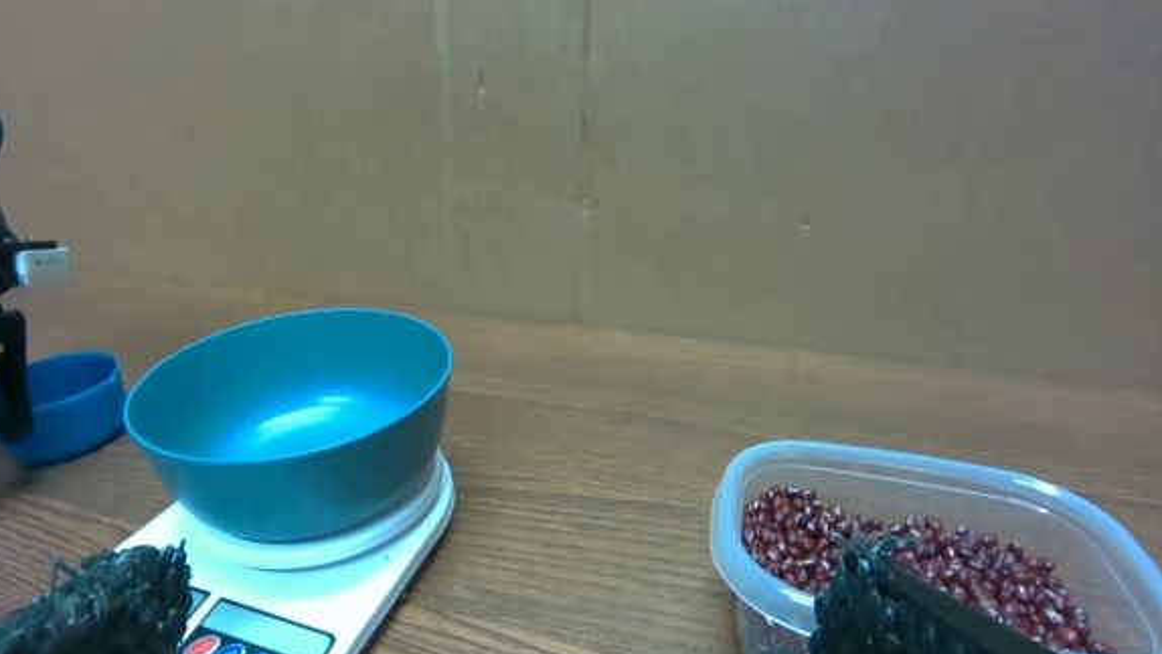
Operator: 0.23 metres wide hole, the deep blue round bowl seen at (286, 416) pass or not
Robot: yes
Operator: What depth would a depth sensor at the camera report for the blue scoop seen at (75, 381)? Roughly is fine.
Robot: roughly 0.49 metres
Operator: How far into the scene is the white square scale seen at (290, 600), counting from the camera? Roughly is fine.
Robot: roughly 0.31 metres
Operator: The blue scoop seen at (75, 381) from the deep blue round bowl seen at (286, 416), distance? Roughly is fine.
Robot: roughly 0.19 metres
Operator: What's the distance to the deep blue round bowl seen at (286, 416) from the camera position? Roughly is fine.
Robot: roughly 0.42 metres
